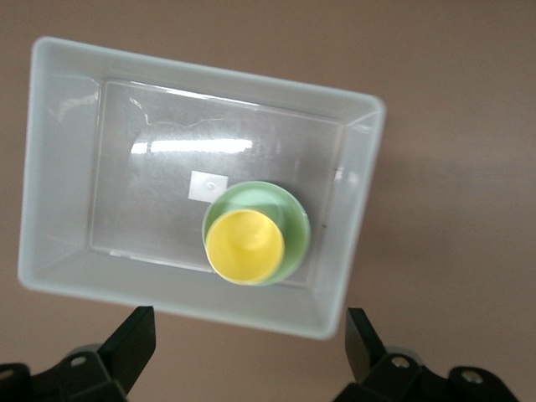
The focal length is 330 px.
Question: In gripper-forward terms, how far away is the small white square label from the tips?
Answer: Roughly 24.9 centimetres

Question: In gripper-forward terms, how far away is the cup located at (255, 225) from the tips?
Answer: Roughly 16.4 centimetres

Question: How far across, left or right, is the small white square label from the jaws?
Answer: Left: 6.9 centimetres

Question: As viewed from the wrist camera, by how much is the cup located at (255, 225) above or below the gripper's line?
Answer: Up: 2.7 centimetres

